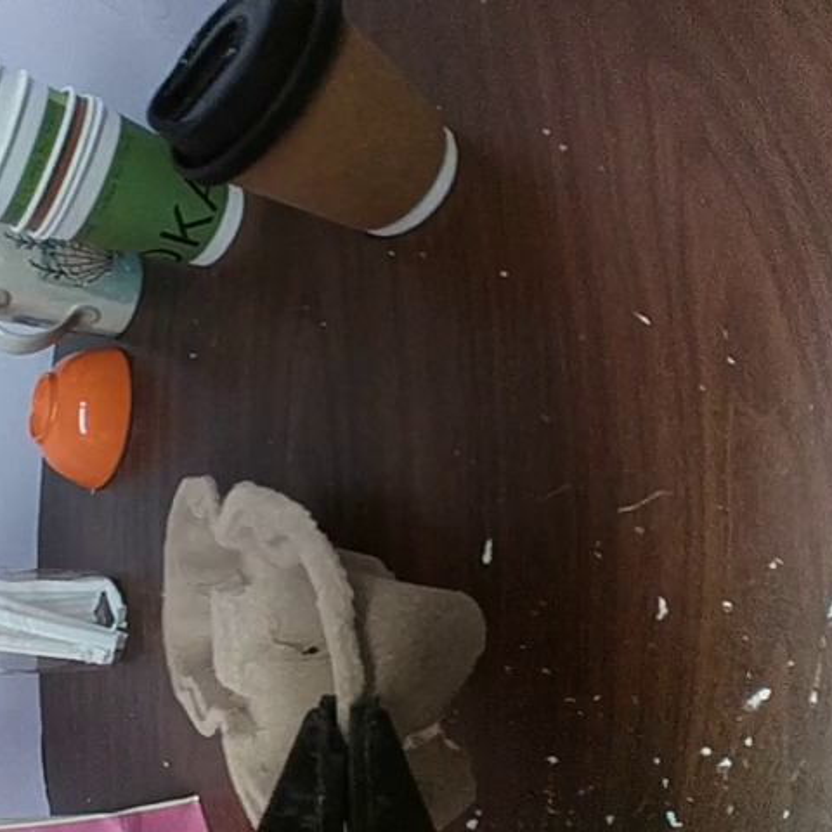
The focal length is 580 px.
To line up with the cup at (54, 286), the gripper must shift left.
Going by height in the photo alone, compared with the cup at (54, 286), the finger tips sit lower.
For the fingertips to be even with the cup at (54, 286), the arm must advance 0.325 m.
